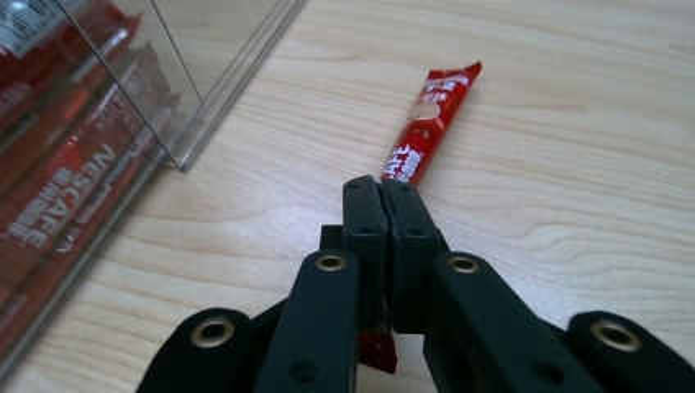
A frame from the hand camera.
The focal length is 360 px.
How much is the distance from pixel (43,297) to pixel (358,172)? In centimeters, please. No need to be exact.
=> The distance is about 12 cm.
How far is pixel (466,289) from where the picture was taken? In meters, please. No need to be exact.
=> Approximately 0.06 m.
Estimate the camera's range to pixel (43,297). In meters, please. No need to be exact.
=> It's about 0.12 m away.
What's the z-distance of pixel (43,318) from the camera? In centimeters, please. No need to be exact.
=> Its depth is about 12 cm.
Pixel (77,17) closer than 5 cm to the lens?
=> no
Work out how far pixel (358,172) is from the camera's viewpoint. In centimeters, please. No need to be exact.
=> Pixel (358,172) sits about 15 cm away.
